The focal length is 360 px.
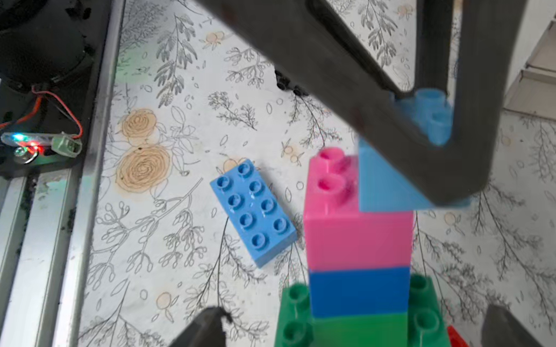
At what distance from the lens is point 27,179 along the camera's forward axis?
31.9 cm

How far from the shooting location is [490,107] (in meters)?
0.072

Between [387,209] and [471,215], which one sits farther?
[471,215]

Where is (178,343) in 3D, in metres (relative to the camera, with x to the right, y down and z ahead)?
(-0.020, 0.033, 0.090)

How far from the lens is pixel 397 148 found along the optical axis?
0.081m

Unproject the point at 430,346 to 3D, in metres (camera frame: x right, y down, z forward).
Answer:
(0.055, 0.057, 0.129)

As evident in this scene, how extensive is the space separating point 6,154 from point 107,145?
64 millimetres

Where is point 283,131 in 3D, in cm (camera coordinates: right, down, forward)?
(0.6, -3.4, 31.0)

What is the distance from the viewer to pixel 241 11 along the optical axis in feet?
0.197

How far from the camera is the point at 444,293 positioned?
0.239 metres

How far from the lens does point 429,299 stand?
0.460ft

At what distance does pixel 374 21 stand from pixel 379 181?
31.1 centimetres

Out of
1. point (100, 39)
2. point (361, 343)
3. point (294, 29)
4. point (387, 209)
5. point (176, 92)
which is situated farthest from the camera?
point (100, 39)

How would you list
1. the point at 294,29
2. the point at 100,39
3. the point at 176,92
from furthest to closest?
the point at 100,39 > the point at 176,92 > the point at 294,29

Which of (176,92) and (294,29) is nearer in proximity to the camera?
(294,29)

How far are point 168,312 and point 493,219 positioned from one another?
233 millimetres

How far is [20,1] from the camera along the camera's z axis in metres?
0.289

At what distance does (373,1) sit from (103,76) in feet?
0.896

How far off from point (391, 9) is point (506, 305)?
284 millimetres

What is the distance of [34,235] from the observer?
294 millimetres

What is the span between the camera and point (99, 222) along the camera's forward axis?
0.294m

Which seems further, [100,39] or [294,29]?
[100,39]

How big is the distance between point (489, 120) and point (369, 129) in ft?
0.092
